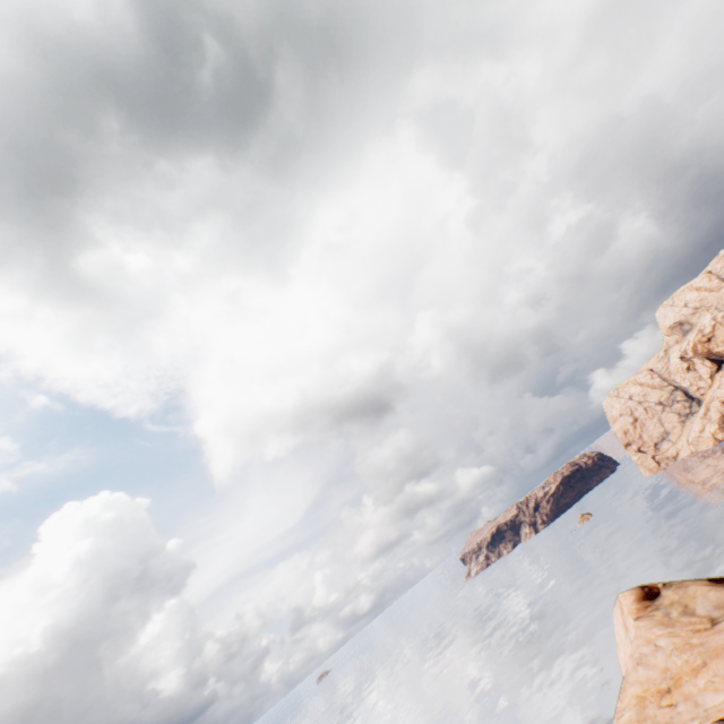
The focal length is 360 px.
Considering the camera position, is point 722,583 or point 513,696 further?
point 513,696

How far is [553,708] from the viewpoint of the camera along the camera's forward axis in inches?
2083

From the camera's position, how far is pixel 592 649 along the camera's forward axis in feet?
193

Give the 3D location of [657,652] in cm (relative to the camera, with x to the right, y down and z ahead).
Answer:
(1106, 1085, 1354)

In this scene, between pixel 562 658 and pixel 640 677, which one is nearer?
pixel 640 677

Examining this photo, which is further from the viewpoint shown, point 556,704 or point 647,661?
point 556,704

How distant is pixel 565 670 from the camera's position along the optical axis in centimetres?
5928

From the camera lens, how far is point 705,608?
14.3m

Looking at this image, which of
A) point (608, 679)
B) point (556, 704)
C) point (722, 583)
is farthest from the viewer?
point (556, 704)

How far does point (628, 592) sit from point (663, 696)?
851 centimetres

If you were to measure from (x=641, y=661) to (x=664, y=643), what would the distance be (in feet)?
3.65

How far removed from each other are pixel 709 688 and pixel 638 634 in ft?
14.2

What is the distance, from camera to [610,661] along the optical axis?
53.1 meters

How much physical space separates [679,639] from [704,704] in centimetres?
302

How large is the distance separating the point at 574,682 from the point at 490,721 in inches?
700

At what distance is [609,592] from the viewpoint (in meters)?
71.9

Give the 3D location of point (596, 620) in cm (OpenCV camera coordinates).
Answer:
(4268, 4699, 6581)

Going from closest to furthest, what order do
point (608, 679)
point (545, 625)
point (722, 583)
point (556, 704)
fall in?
point (722, 583)
point (608, 679)
point (556, 704)
point (545, 625)

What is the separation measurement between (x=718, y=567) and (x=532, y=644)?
3990 centimetres

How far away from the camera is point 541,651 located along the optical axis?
70562mm

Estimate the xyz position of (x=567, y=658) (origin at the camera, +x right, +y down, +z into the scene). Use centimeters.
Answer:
(3499, 5060, 6169)

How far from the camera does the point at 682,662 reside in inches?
489

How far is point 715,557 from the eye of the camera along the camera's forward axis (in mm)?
57031
